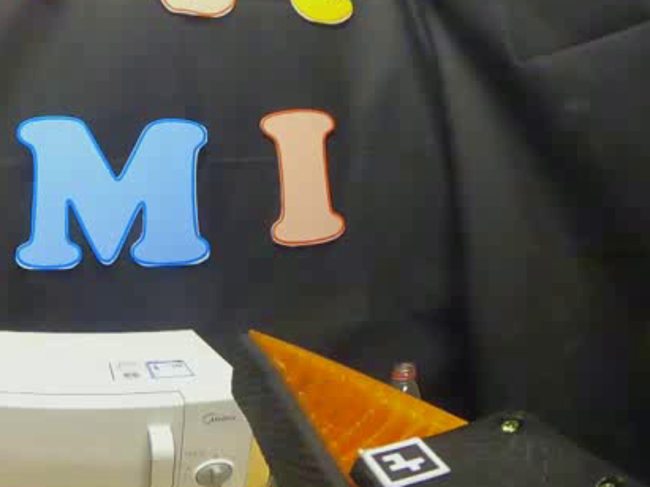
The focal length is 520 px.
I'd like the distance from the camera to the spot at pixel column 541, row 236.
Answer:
89.4cm
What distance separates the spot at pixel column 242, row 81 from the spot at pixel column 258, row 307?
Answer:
48.4cm
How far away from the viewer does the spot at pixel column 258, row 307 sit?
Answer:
94.4cm
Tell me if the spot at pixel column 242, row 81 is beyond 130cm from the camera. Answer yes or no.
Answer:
no
